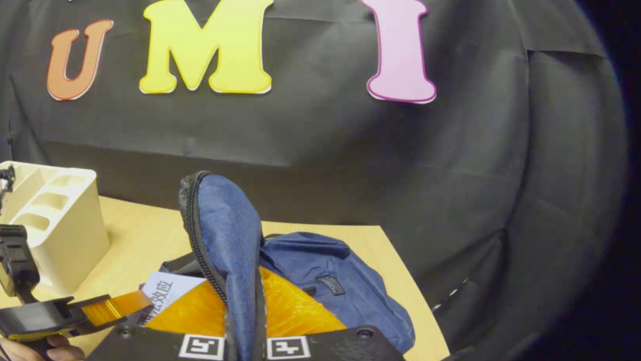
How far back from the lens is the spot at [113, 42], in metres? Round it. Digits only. 0.45
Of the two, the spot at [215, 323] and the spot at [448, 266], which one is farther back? spot at [448, 266]
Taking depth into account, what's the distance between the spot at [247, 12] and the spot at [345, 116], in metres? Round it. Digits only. 0.37
